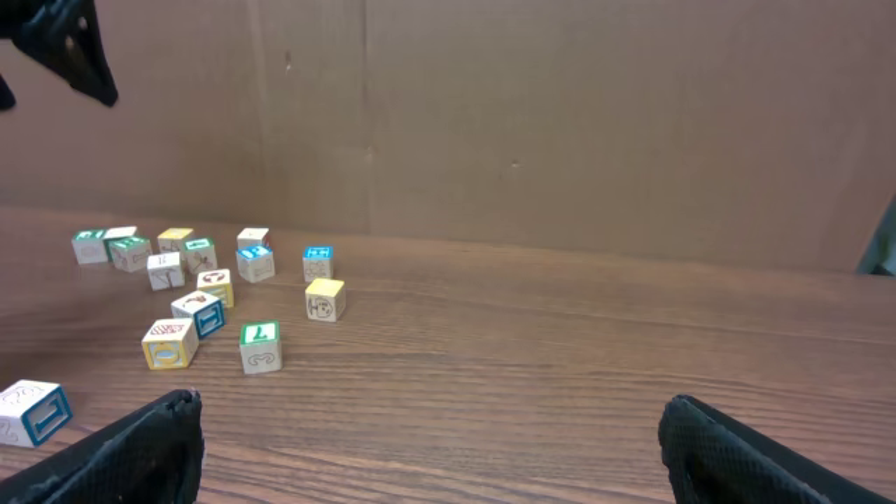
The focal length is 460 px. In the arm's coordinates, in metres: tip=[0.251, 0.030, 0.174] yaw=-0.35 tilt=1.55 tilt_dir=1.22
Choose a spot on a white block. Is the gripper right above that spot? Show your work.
White block: pixel (35, 412)
Going straight down, the gripper lands: below the image
Offset right in the image ≈ -0.267 m
Offset up in the image ≈ 0.151 m
Image right, in the arm's axes = (cos(yaw), sin(yaw)) = (cos(-0.35), sin(-0.35)) = (0.939, -0.343)
Image up, in the arm's axes = (-sin(yaw), cos(yaw)) = (0.343, 0.939)
Move = offset right * image right + offset up * image up = -0.267 * (0.939, -0.343) + 0.151 * (0.343, 0.939) = (-0.199, 0.233) m
Target = tip + move = (0.251, 0.030) + (-0.199, 0.233) = (0.052, 0.263) m
Distance to move = sqrt((-0.199)^2 + 0.233^2) = 0.306 m
Lined up (within 0.02 m)? 0.306 >= 0.02, so no
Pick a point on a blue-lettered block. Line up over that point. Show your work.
Blue-lettered block: pixel (200, 307)
Going straight down, the gripper lands: below the image
Offset right in the image ≈ -0.216 m
Offset up in the image ≈ 0.274 m
Image right, in the arm's axes = (cos(yaw), sin(yaw)) = (cos(-0.35), sin(-0.35)) = (0.939, -0.343)
Image up, in the arm's axes = (-sin(yaw), cos(yaw)) = (0.343, 0.939)
Move = offset right * image right + offset up * image up = -0.216 * (0.939, -0.343) + 0.274 * (0.343, 0.939) = (-0.109, 0.331) m
Target = tip + move = (0.251, 0.030) + (-0.109, 0.331) = (0.142, 0.361) m
Distance to move = sqrt((-0.109)^2 + 0.331^2) = 0.348 m
Already lined up (within 0.02 m)? 0.348 >= 0.02, so no
